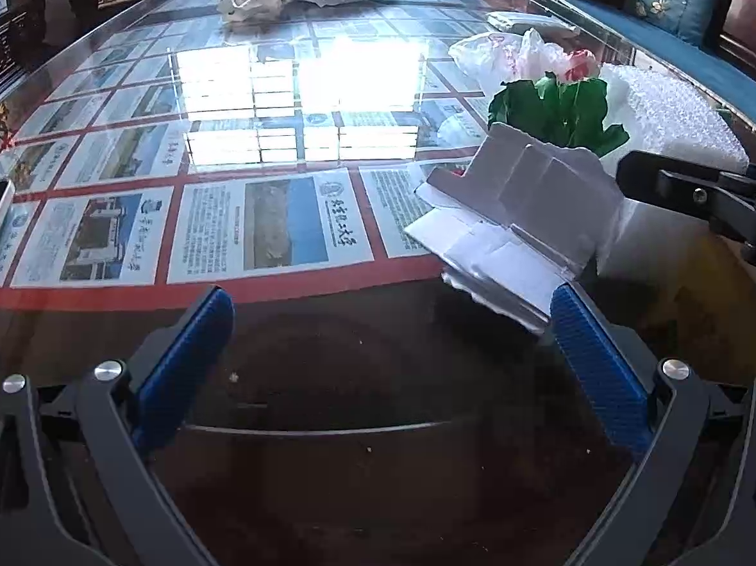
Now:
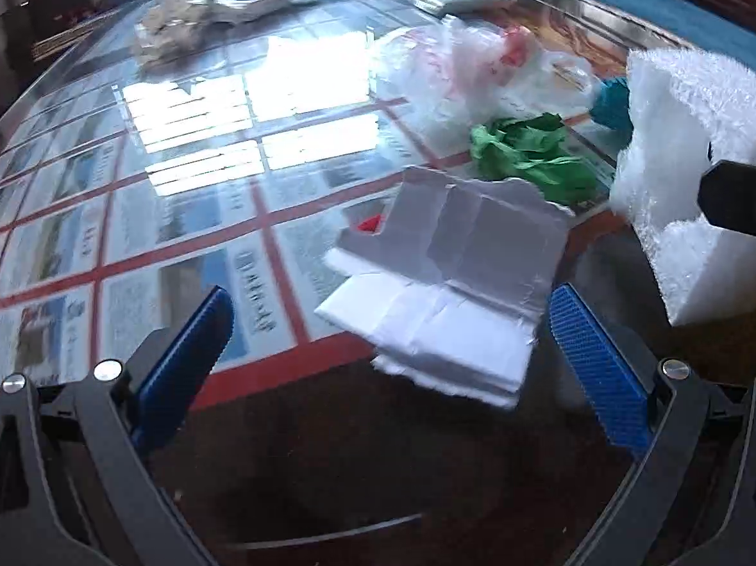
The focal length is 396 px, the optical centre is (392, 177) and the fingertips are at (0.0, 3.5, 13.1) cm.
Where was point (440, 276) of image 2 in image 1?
[507, 219]
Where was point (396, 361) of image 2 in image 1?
[458, 280]
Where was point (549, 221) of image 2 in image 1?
[604, 190]
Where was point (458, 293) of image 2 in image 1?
[518, 235]
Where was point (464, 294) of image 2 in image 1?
[523, 237]
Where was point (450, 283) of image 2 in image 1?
[513, 226]
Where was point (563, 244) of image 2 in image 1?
[608, 211]
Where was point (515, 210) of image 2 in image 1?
[577, 175]
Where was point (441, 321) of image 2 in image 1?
[500, 254]
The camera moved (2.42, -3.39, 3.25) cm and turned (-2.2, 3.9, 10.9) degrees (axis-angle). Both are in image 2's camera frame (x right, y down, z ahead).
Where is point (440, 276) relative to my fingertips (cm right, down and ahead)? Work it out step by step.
Same point in image 1: (507, 219)
Lens distortion: small
Without the rotation = (507, 219) rotated by (2.2, -3.9, -10.9) degrees = (483, 184)
Parallax in y = 184 - 276 = -92 px
Pixels from centre = 184 - 177 = 7 px
Depth = (focal length × move down - pixels from centre × move ahead) / parallax = (396 × (-3.39) - 7 × 3.25) / (-92) = (-1342.44 - 22.75) / (-92) = -1365.19 / (-92) = 14.8 cm
Right of the camera = (x - centre x) × depth / focal length = (440 - 392) × 14.8 / 396 = 1.8 cm
Down from the camera = (y - centre y) × depth / focal length = (276 - 177) × 14.8 / 396 = 3.7 cm
Offset = (right, down, depth) - fingertips = (1.8, 3.7, 14.8) - (0.0, 3.5, 13.1) = (1.8, 0.2, 1.7) cm
Is that point where the fingertips would close? no
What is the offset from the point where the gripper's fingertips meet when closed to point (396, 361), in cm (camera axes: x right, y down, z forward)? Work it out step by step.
Same point in image 1: (458, 280)
Lens distortion: too large to triangulate
Depth ≈ 11.8 cm
Right of the camera ≈ 0.1 cm
Down from the camera ≈ 6.0 cm
Offset = (right, down, depth) - fingertips = (0.1, 6.0, 11.8) - (0.0, 3.5, 13.1) = (0.1, 2.5, -1.3) cm
Is that point where the fingertips would close? no
